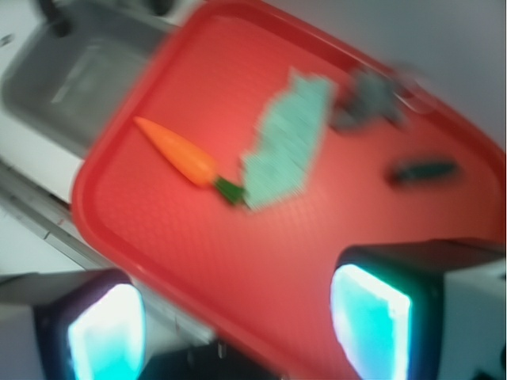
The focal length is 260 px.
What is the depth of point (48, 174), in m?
0.251
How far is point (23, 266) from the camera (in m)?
0.233
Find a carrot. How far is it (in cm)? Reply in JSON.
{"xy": [176, 153], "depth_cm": 23.1}
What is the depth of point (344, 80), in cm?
25.8
